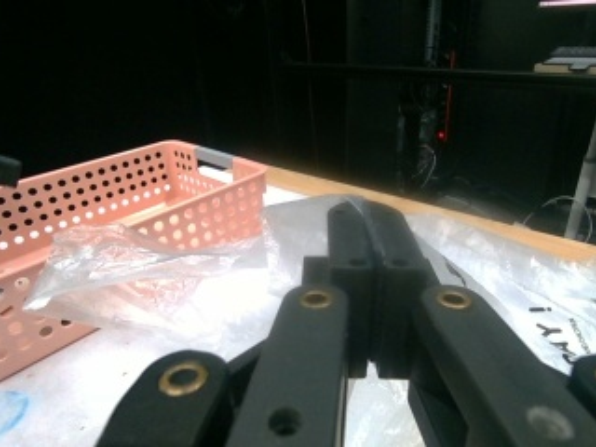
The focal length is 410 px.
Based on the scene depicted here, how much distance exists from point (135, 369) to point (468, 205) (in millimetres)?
1837

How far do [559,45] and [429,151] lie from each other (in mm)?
691

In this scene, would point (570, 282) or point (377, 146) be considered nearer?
point (570, 282)

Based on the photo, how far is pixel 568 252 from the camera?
1.321 feet

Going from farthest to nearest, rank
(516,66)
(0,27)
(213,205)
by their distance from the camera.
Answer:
(516,66) → (0,27) → (213,205)

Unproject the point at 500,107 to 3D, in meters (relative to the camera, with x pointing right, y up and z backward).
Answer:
(0.896, 0.517, -1.724)

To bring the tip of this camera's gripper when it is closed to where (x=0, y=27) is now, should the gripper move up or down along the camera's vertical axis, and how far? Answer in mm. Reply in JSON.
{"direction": "up", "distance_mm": 449}

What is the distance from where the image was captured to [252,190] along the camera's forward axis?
42.1 centimetres

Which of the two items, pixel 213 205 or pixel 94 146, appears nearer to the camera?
pixel 213 205

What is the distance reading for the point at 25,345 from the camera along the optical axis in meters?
0.312

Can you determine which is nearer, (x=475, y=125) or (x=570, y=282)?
(x=570, y=282)

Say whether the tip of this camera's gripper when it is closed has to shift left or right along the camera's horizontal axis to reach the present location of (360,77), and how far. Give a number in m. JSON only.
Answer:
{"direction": "right", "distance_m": 0.176}

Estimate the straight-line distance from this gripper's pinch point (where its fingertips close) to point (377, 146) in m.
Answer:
1.576

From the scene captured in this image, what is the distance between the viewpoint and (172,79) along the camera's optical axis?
1335mm

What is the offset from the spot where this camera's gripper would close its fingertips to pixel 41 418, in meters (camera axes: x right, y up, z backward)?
(-0.185, -0.121, -0.166)

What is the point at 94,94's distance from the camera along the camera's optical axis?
1157 millimetres

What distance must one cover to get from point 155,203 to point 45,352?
0.271 m

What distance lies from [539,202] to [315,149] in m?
0.987

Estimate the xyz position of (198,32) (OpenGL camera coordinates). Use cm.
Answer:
(-35.2, 68.1, -146.8)

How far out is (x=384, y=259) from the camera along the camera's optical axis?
8.1 centimetres

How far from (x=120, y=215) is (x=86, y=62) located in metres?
0.791

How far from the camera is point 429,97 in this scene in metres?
1.949

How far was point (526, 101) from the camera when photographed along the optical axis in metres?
1.611

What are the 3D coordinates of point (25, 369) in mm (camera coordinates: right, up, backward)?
(-204, -110, -319)

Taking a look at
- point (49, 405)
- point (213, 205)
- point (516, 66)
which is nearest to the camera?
point (49, 405)

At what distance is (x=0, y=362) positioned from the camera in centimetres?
30.6

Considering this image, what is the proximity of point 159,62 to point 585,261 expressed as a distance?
1.281 m
